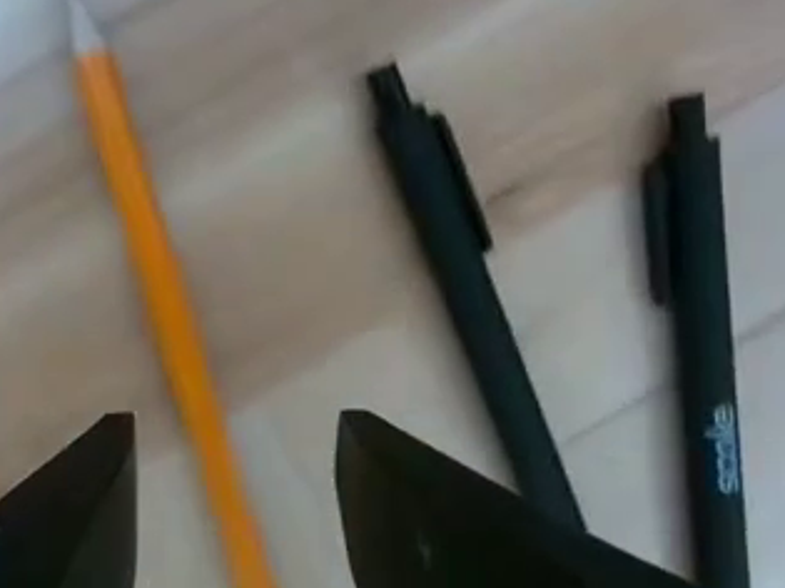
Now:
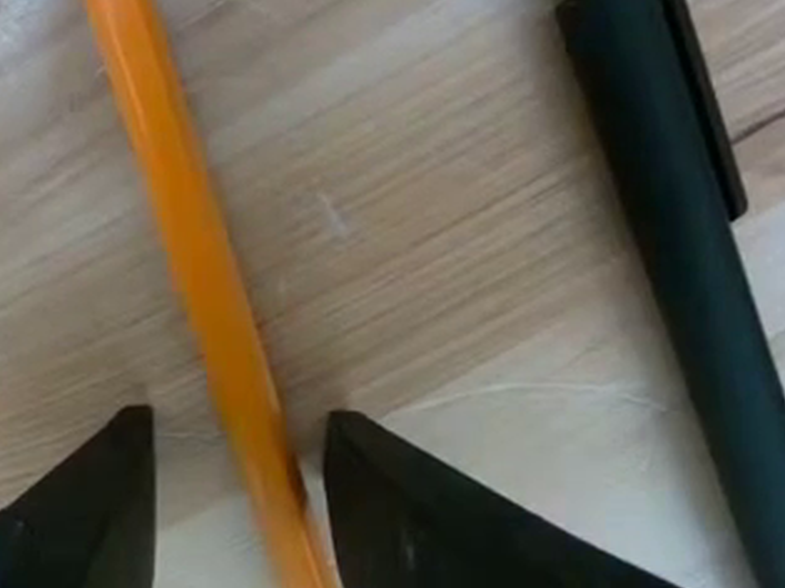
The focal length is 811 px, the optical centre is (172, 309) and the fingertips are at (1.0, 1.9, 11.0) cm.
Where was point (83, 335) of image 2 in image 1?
[75, 333]
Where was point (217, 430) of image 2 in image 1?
[170, 405]
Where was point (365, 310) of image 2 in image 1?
[264, 312]
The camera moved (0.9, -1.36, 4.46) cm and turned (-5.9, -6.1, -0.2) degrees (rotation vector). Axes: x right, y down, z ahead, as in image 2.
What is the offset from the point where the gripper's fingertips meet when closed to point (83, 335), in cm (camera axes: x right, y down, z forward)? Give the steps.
In image 1: (75, 333)
Lens distortion: small
With the camera's turn undone = (75, 333) rotated by (5.9, 6.1, 0.2) degrees = (162, 249)
Disparity in y = 249 - 335 = -86 px
Pixels from centre = 249 - 309 = -60 px
Depth = (focal length * move down - pixels from centre * move ahead) / disparity = (811 * (-1.36) - (-60) * 4.46) / (-86) = (-1102.96 - (-267.6)) / (-86) = -835.36 / (-86) = 9.7 cm
Right of the camera = (x - centre x) * depth / focal length = (83 - 172) * 9.7 / 811 = -1.1 cm
Down from the camera = (y - centre y) * depth / focal length = (335 - 309) * 9.7 / 811 = 0.3 cm
From the fingertips = (right, down, depth) - fingertips = (-1.1, 0.3, 9.7) - (1.0, 1.9, 11.0) = (-2.1, -1.6, -1.3) cm
If I closed now, would that point be between the fingertips? no
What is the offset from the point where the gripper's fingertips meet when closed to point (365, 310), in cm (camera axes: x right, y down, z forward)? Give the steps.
In image 1: (264, 312)
Lens distortion: small
With the camera's turn undone = (264, 312) rotated by (5.9, 6.1, 0.2) degrees = (354, 228)
Disparity in y = 228 - 310 = -82 px
Pixels from centre = 228 - 309 = -81 px
Depth = (focal length * move down - pixels from centre * move ahead) / disparity = (811 * (-1.36) - (-81) * 4.46) / (-82) = (-1102.96 - (-361.26)) / (-82) = -741.7 / (-82) = 9.0 cm
Right of the camera = (x - centre x) * depth / focal length = (365 - 172) * 9.0 / 811 = 2.1 cm
Down from the camera = (y - centre y) * depth / focal length = (310 - 309) * 9.0 / 811 = 0.0 cm
From the fingertips = (right, down, depth) - fingertips = (2.1, 0.0, 9.0) - (1.0, 1.9, 11.0) = (1.1, -1.9, -2.0) cm
If I closed now, would that point be between the fingertips? no
